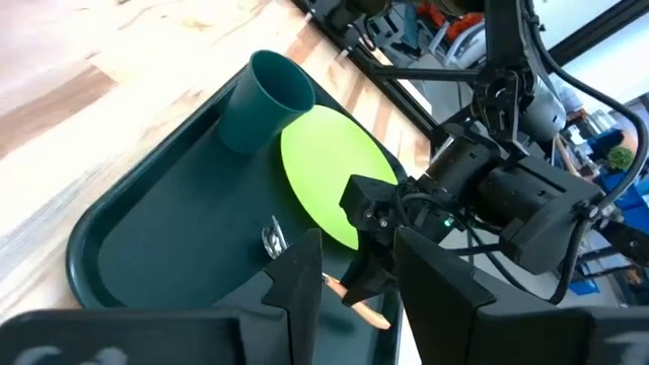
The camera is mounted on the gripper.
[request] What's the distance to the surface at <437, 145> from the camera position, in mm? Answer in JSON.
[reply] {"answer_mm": 833}
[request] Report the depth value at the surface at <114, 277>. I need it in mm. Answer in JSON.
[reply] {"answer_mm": 257}
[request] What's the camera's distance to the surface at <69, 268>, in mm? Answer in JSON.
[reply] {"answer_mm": 224}
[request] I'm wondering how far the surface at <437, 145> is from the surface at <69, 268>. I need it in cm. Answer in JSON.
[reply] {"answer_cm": 77.8}
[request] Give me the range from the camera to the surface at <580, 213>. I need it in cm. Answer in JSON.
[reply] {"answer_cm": 22.9}
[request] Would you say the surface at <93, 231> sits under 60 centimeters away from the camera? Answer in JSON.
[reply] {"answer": true}
